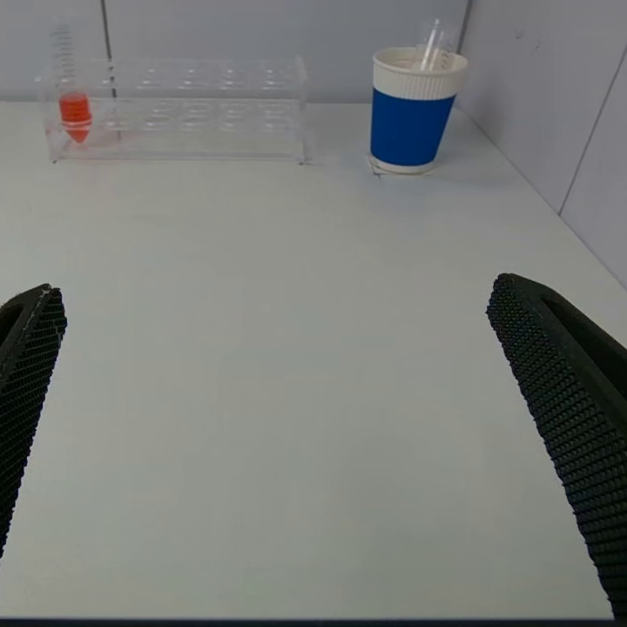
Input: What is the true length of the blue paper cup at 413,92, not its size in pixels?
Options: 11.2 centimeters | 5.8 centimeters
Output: 11.2 centimeters
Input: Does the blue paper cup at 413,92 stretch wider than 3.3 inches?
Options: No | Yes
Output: No
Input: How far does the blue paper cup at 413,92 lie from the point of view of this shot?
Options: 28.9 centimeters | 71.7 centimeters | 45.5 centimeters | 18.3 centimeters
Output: 45.5 centimeters
